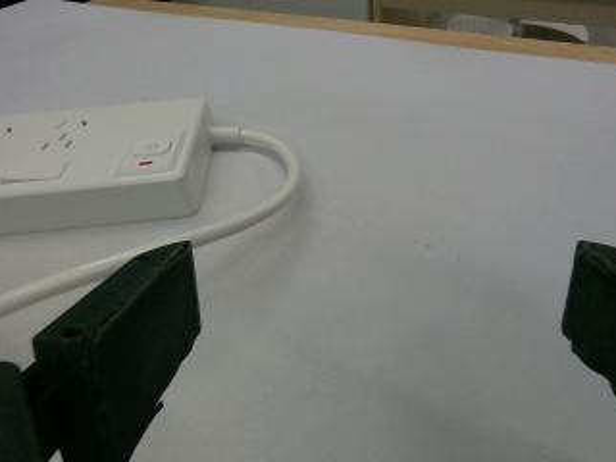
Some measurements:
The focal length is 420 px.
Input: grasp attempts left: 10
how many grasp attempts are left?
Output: There are 10 grasp attempts left.
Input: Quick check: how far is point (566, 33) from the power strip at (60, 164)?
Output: roughly 196.9 centimeters
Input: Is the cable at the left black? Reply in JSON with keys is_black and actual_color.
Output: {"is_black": false, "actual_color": "white"}
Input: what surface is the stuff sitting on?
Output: A flat white tabletop
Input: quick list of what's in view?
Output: White power strip with cord, dark gripper fingers
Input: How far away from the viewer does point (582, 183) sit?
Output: roughly 20.7 centimeters
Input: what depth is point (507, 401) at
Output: roughly 13.3 centimeters
